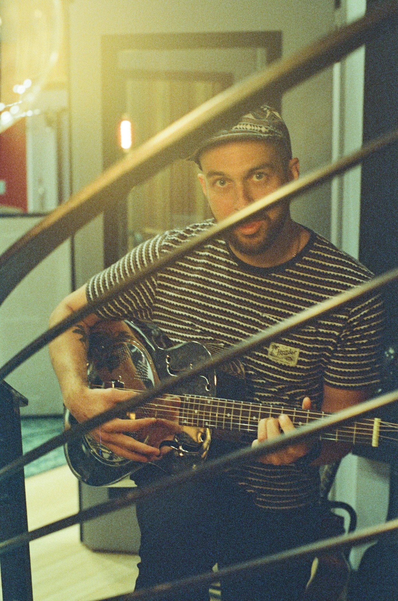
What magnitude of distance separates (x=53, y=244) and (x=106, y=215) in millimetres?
1628

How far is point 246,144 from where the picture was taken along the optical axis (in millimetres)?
1248

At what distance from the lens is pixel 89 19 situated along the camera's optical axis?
1940mm

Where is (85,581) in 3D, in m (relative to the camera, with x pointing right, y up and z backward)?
(-0.39, -0.97, -1.92)

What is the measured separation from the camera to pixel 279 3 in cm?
190

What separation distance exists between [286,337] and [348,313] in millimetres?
145

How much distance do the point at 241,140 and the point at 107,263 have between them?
935 millimetres

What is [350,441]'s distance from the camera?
3.55ft

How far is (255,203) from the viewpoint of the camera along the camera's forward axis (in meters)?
0.40

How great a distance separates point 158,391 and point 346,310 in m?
0.85

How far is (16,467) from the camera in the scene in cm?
50

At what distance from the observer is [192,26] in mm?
1941

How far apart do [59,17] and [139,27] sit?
0.71 m

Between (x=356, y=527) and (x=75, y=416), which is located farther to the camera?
(x=356, y=527)

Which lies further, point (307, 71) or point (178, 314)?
point (178, 314)

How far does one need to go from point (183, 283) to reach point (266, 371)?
298 millimetres

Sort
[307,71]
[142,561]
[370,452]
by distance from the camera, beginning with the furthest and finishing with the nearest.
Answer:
[370,452] → [142,561] → [307,71]

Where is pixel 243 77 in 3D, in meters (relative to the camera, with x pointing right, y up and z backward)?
(0.23, 1.12, -2.79)

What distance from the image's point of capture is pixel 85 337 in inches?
54.6

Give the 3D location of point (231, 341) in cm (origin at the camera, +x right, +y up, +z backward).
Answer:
(8, -10, -129)

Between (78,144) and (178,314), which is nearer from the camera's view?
(178,314)

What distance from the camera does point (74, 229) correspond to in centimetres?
42

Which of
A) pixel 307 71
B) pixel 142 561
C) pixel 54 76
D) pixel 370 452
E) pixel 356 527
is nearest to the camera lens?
pixel 307 71
